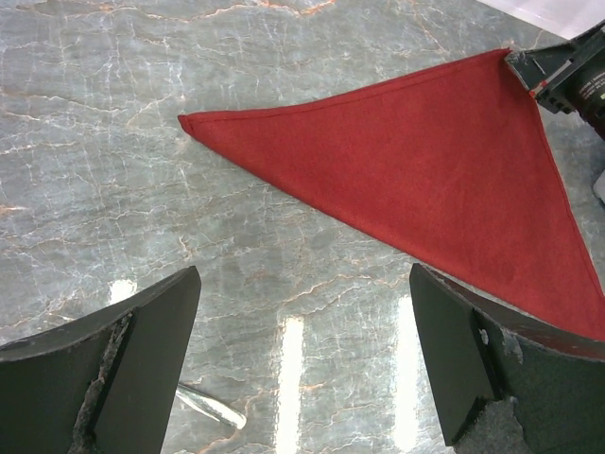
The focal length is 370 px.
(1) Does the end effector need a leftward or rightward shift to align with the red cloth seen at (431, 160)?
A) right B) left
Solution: A) right
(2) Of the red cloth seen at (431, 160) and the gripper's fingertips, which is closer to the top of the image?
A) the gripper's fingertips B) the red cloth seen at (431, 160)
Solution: B) the red cloth seen at (431, 160)
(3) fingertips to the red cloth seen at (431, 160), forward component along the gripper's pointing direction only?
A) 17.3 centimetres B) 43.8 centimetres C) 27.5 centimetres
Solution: C) 27.5 centimetres
